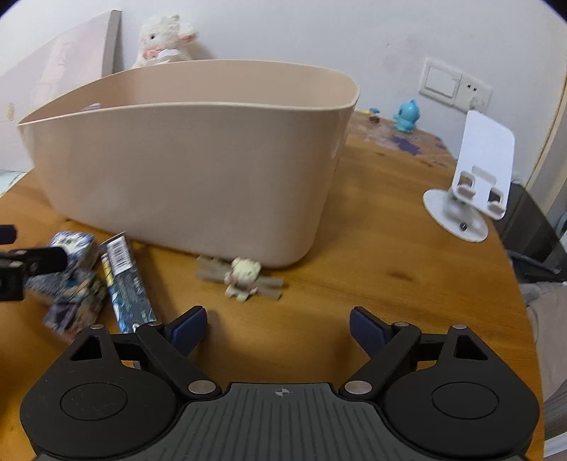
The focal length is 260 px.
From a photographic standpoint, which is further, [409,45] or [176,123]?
[409,45]

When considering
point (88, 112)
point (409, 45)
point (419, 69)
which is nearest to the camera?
point (88, 112)

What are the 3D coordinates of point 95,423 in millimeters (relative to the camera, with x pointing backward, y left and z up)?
(-36, 39, -37)

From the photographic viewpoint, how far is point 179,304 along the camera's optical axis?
0.518 ft

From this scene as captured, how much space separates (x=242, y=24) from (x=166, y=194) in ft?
1.727

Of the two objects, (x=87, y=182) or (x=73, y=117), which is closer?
(x=73, y=117)

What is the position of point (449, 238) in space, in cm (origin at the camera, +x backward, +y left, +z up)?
(-22.8, -16.9, 1.1)

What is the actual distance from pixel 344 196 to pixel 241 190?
0.510ft

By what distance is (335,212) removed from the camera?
23.8cm

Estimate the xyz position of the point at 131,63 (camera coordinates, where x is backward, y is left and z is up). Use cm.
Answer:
(-49.8, 40.4, 50.2)

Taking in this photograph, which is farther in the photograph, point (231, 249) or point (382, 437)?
point (231, 249)

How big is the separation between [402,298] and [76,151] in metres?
0.243

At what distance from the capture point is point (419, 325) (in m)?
0.159

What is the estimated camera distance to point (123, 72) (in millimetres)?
234

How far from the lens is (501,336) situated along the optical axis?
0.493ft

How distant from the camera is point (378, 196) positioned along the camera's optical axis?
0.865 feet

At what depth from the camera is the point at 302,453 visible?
0.038 metres

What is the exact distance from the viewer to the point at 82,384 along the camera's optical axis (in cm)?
4.7

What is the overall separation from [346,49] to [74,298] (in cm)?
57.9

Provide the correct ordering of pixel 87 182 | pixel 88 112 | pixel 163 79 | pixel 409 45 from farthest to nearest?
pixel 409 45
pixel 163 79
pixel 87 182
pixel 88 112

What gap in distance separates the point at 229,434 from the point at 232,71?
1.014 ft

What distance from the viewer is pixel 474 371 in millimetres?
53

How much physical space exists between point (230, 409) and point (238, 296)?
116mm
